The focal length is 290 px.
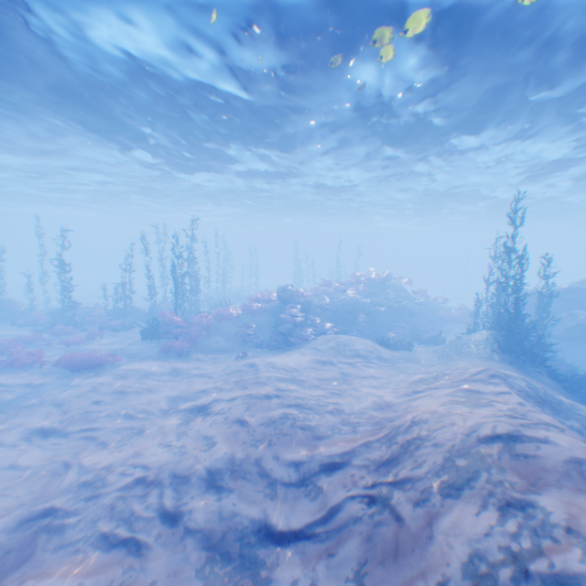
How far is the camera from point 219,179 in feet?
89.5

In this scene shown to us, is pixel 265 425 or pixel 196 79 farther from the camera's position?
pixel 196 79

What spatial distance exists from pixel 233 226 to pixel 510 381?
70010 millimetres

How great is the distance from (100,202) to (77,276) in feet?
107

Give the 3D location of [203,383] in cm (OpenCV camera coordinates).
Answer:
(-373, 377, 1223)

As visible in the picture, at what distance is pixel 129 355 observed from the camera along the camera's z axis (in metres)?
16.0

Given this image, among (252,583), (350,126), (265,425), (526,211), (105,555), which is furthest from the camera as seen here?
(526,211)

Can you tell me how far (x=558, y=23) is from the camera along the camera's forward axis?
855cm

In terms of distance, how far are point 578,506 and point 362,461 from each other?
11.0 ft

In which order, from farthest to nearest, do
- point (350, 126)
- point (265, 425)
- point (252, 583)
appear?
point (350, 126)
point (265, 425)
point (252, 583)

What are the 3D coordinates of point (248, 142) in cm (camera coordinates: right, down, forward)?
(-276, -937, 1823)

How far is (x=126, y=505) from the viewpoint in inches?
231

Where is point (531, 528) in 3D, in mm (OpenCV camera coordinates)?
(2633, 2603, 3234)

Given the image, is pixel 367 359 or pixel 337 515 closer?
pixel 337 515

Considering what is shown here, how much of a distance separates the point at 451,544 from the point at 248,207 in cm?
4313

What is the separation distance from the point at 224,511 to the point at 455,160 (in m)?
23.7

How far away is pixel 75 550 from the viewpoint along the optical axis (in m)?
5.07

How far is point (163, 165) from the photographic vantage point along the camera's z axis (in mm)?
23516

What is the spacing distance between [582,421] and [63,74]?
2091 cm

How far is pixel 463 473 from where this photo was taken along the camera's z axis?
4.13m

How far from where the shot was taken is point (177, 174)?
26.1m

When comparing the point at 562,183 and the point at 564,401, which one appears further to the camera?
the point at 562,183

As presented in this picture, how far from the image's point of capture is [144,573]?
4.65 m
